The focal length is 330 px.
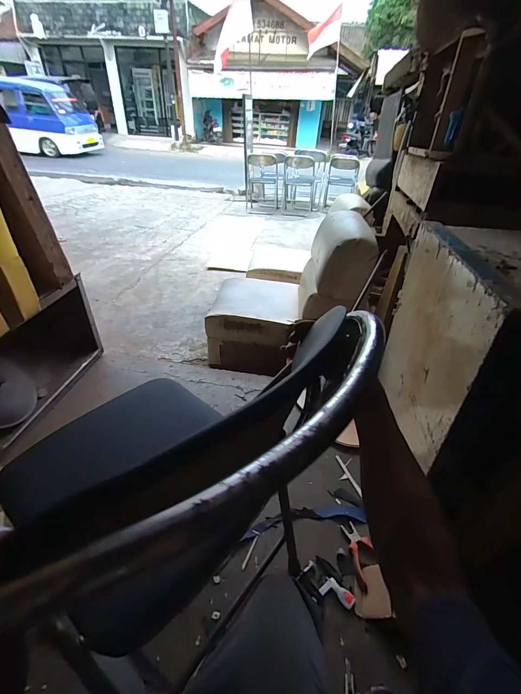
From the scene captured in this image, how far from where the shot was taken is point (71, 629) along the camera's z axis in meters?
0.385

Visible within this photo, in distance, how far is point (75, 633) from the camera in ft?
1.273

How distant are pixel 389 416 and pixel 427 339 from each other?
434mm

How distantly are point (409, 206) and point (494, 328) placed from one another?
93.1cm

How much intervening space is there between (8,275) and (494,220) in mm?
1541

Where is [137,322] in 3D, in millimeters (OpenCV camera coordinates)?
(-726, -142, 1929)

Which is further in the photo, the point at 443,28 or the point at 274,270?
the point at 274,270

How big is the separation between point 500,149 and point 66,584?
1434mm

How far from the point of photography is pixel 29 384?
3.807 feet

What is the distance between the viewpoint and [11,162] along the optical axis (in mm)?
903

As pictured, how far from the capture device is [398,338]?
3.336 ft

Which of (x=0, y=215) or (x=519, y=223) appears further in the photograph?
(x=519, y=223)

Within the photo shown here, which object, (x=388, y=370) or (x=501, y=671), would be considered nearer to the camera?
(x=501, y=671)

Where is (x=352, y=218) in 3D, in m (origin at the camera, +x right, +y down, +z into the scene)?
(0.401, -0.557, 1.424)

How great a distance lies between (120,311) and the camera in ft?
6.695

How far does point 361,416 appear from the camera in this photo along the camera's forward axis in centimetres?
46.3

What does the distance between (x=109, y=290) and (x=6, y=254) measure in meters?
1.391

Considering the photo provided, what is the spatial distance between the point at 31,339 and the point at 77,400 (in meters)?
0.278

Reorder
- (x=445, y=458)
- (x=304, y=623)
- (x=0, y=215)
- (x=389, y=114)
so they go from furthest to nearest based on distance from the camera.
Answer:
1. (x=389, y=114)
2. (x=445, y=458)
3. (x=0, y=215)
4. (x=304, y=623)

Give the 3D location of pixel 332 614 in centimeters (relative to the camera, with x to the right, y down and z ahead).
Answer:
(16.6, 62.1, 75.9)

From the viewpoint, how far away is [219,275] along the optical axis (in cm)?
257.3

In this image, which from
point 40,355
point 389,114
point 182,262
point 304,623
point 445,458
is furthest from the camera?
point 182,262

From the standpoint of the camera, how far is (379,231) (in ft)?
5.775
